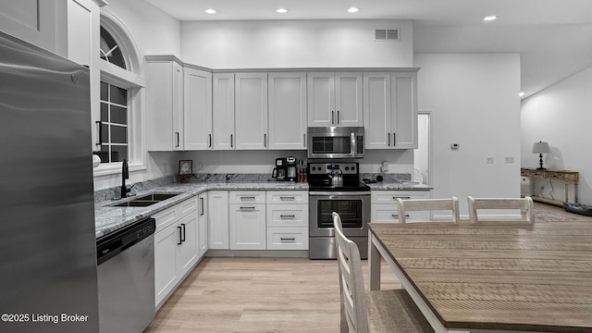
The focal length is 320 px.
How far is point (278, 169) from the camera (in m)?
4.430
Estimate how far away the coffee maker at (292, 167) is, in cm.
438.3
